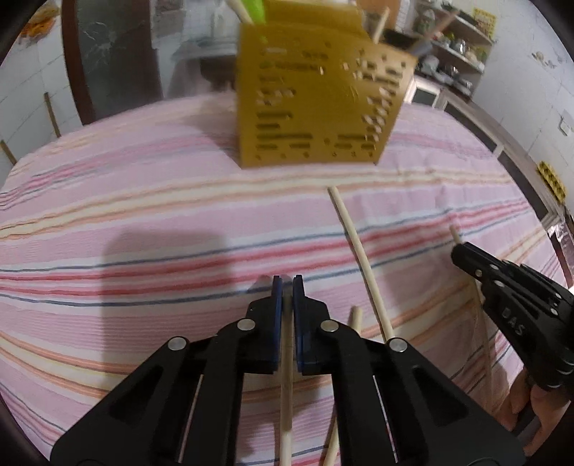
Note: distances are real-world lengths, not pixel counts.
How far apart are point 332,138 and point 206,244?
0.143 m

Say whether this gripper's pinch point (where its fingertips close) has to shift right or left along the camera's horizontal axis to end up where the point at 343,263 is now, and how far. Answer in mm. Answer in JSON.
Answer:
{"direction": "right", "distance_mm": 40}

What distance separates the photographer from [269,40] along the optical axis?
0.107 metres

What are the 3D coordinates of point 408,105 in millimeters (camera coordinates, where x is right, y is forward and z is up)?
(256, 361, 258)

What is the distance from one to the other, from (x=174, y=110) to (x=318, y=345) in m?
0.318

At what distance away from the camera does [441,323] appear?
12.6 cm

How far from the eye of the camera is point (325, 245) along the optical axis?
15.5cm

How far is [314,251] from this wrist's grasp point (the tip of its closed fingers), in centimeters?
3.4

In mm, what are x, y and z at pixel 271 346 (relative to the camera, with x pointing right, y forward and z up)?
(-5, 65, -39)

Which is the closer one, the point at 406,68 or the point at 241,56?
the point at 241,56

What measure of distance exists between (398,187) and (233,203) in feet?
0.529

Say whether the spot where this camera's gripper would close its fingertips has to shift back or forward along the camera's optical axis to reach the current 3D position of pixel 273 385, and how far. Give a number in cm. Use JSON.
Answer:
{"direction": "back", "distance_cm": 3.1}

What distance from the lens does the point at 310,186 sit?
18.7 cm

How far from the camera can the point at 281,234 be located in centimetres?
15.6

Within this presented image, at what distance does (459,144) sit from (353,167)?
0.306 meters

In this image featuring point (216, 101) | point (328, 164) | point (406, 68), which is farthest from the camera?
point (216, 101)

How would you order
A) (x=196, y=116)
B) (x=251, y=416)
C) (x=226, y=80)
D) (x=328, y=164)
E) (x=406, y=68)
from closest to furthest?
1. (x=251, y=416)
2. (x=406, y=68)
3. (x=328, y=164)
4. (x=196, y=116)
5. (x=226, y=80)

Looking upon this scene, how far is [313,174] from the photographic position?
0.199 metres

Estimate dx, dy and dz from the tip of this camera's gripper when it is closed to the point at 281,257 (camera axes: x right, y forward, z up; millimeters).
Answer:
(-3, 15, 15)

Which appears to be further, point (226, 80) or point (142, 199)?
point (226, 80)

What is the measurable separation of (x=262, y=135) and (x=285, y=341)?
155 mm

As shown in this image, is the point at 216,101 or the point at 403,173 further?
the point at 216,101

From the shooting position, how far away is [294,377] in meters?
0.103

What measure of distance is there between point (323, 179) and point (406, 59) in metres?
0.141

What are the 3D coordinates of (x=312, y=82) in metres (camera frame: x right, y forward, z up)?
(0.020, 0.141, 0.111)

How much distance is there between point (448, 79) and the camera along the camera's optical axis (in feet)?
3.701

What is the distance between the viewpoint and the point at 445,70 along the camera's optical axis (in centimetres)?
112.1
